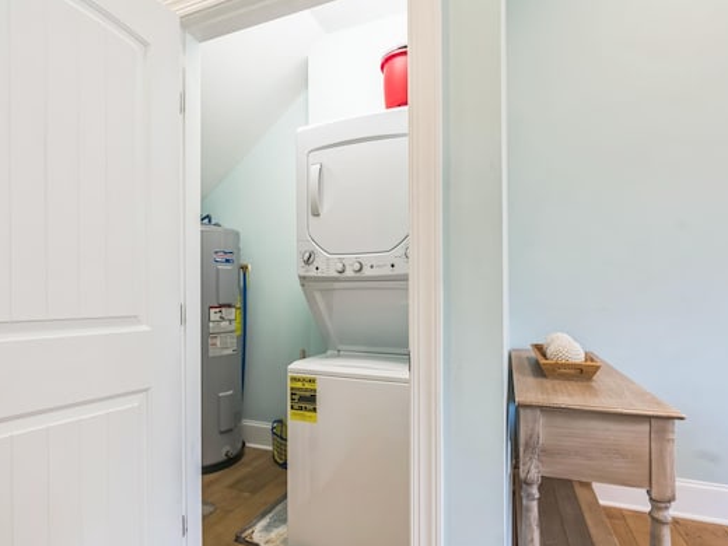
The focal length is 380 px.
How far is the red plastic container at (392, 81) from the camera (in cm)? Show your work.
Edge pixels: (393, 49), (395, 108)
Actual span ≈ 26.0 cm
Apparent span = √((395 - 393)² + (108 - 49)²) = 59 px
Depth = focal length · actual span / apparent span = 380 · 26.0 / 59 = 167.5 cm
